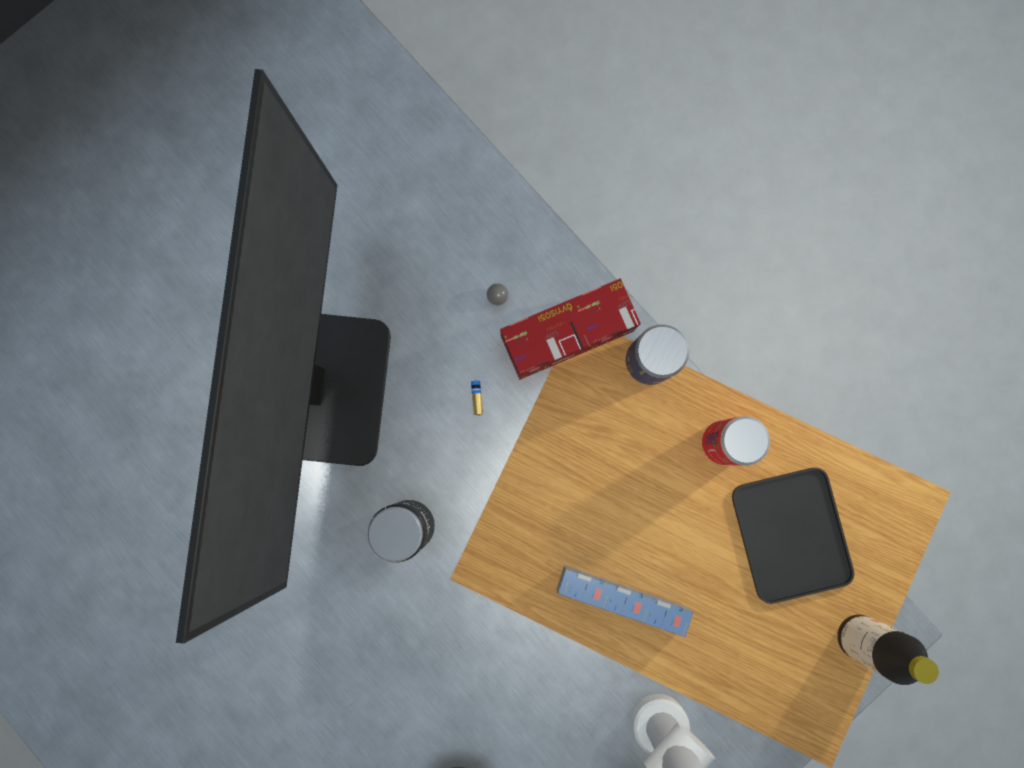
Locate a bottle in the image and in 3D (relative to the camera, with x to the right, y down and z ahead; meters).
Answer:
[886,650], at (0.477, 0.340, 1.056)

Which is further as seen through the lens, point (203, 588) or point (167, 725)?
point (167, 725)

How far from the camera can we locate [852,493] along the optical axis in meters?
1.22

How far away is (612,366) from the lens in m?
1.24

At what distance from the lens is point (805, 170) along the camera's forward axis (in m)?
2.03

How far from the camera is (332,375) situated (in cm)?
123.1

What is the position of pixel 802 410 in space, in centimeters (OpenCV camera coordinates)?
(69.3, 6.3, 197.6)

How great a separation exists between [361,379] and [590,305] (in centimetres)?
35.5

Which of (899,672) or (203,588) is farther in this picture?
(899,672)

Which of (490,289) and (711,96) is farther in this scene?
(711,96)

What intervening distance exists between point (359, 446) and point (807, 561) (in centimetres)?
67.6

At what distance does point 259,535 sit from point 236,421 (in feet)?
0.59

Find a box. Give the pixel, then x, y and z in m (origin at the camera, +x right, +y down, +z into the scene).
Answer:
[570,328], at (0.083, -0.078, 1.168)

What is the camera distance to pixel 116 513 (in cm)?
122.4

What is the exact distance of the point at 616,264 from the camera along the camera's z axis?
6.599ft

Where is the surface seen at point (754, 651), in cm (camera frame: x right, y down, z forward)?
(35.1, 38.7, 119.8)

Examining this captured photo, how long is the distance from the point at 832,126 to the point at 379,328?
1387 millimetres

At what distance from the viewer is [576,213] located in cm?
202.4

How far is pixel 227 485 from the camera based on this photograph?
835 millimetres
